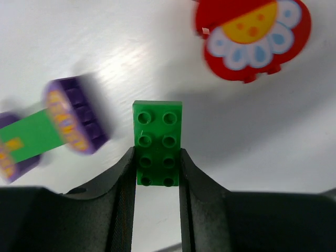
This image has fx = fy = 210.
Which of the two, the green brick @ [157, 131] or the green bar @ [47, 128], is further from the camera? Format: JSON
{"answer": "green bar"}

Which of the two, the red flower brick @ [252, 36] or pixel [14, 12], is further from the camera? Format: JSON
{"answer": "pixel [14, 12]"}

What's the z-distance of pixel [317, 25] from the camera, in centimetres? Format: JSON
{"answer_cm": 14.2}

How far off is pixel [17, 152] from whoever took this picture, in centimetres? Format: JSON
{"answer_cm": 17.7}

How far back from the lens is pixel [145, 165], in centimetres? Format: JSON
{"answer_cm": 10.7}

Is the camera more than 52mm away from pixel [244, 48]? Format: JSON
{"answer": true}

